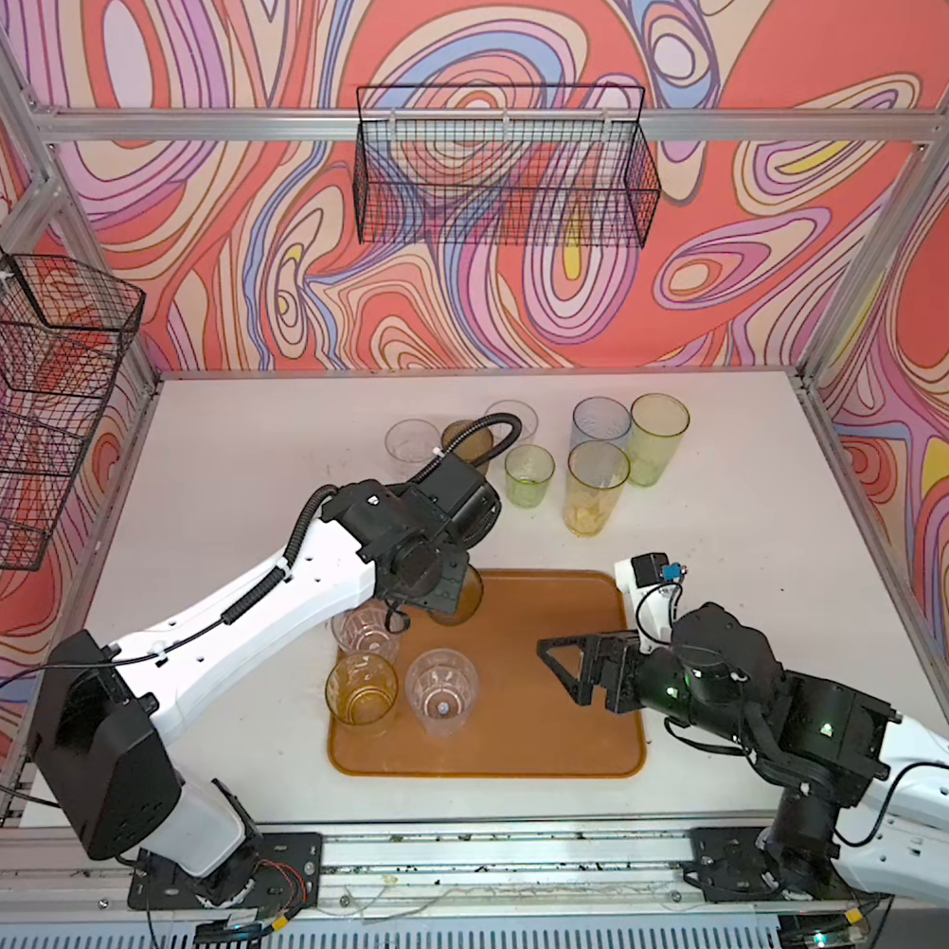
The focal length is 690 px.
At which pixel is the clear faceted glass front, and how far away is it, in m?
(442, 683), 0.861 m
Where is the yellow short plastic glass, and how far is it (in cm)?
(361, 691), 87.2 cm
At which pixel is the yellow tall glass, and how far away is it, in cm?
(595, 486), 90.9 cm
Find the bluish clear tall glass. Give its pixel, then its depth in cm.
(598, 417), 101.7 cm
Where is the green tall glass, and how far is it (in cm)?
(659, 421), 98.8 cm
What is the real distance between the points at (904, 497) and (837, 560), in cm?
14.5
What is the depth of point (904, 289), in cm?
103.8
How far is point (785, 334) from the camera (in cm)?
122.7
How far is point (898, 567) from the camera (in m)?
1.037
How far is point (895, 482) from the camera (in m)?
1.045
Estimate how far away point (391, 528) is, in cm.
53.5
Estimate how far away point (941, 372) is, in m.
0.936
